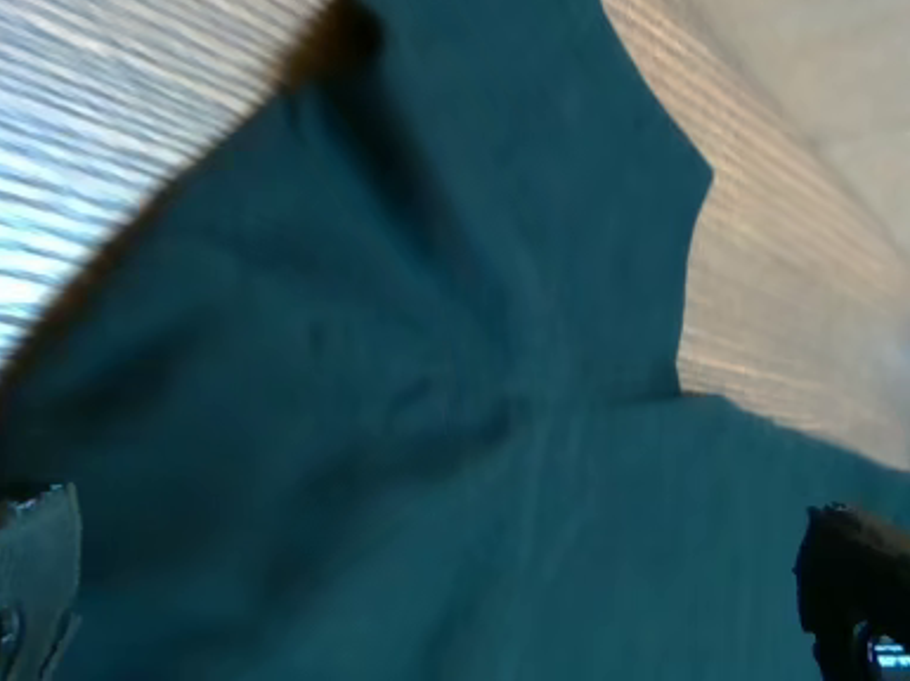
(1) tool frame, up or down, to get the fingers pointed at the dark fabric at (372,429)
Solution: Down
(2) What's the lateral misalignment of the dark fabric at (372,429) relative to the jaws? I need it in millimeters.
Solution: Left 14 mm
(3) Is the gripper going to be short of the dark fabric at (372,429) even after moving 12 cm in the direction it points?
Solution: No
